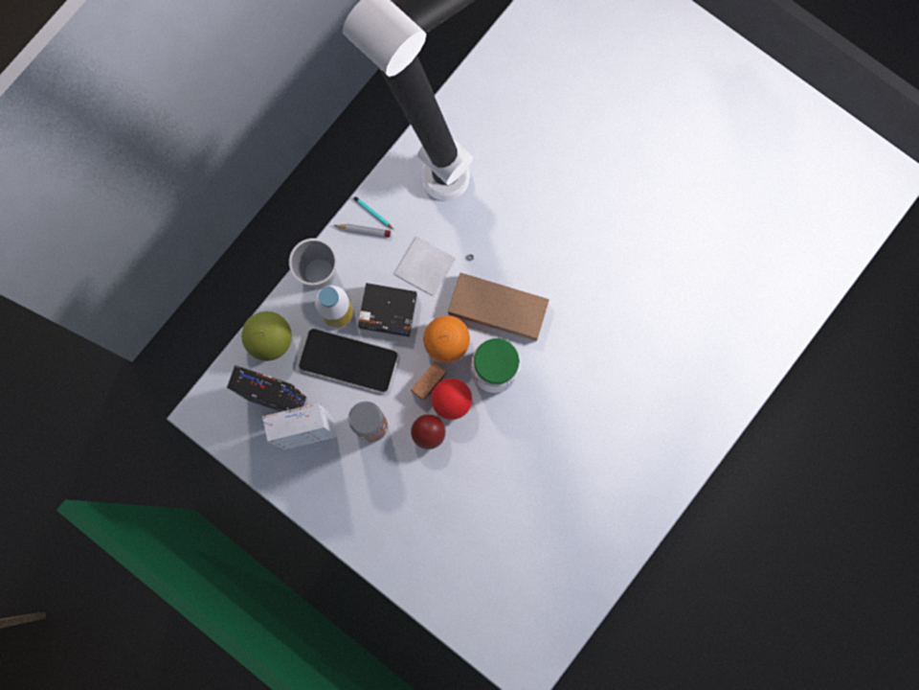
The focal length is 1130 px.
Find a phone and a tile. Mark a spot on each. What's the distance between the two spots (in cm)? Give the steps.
Phone: pixel (348, 360), depth ≈ 185.5 cm
Tile: pixel (424, 265), depth ≈ 188.7 cm
Difference in the image plane ≈ 20.0 cm
Depth difference = 188.7 − 185.5 = 3.2 cm
Total distance = √(difference in the image plane² + depth difference²) = √(20.0² + 3.2²) = 20.3 cm
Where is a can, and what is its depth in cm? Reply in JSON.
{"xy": [368, 422], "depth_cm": 171.3}
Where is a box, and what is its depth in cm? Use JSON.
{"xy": [300, 426], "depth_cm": 167.0}
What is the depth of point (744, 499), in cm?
255.5
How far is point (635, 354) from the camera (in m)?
1.866
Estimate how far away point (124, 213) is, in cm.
205.0
